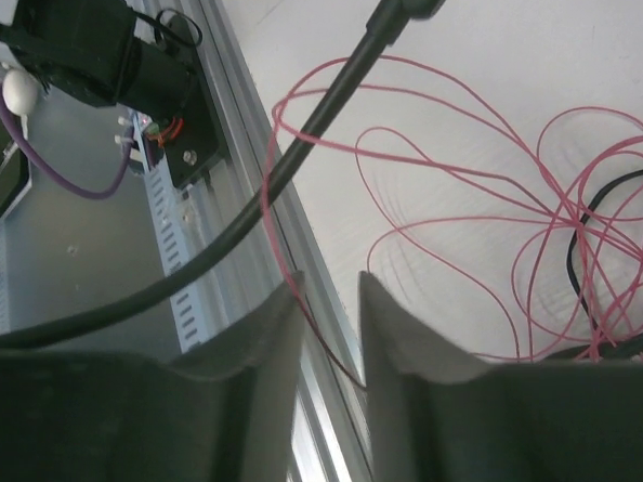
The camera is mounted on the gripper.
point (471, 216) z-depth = 10 inches
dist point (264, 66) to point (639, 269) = 13 inches
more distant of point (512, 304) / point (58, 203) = point (58, 203)
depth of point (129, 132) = 19 inches
